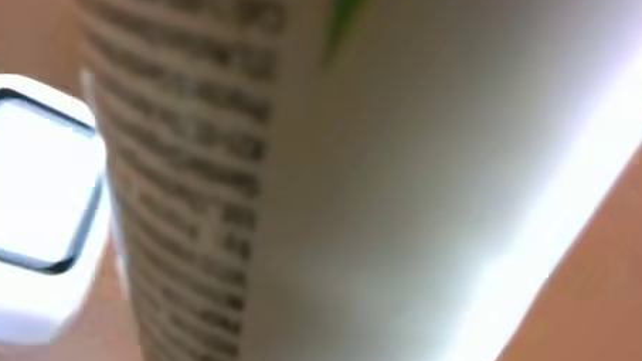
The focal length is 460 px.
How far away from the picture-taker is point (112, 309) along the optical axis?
29.1 centimetres

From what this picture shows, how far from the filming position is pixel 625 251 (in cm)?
35.4

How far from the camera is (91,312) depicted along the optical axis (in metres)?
0.280

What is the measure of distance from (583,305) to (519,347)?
0.086 meters

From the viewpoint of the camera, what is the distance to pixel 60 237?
8.72 inches

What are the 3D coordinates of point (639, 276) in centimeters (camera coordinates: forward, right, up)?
(37.1, 23.9, -7.3)

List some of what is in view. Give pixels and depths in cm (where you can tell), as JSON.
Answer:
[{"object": "flat package", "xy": [291, 150]}, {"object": "scanner", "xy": [0, 214], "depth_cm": 20.6}]

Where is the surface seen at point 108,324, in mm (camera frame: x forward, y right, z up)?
(285, -139, -95)

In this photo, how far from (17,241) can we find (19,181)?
1.17 inches

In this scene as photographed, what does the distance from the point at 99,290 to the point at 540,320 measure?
0.372 m

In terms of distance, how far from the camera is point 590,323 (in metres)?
0.422

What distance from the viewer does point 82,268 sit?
0.750ft

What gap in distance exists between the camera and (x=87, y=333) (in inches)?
10.73

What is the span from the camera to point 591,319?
1.371 feet
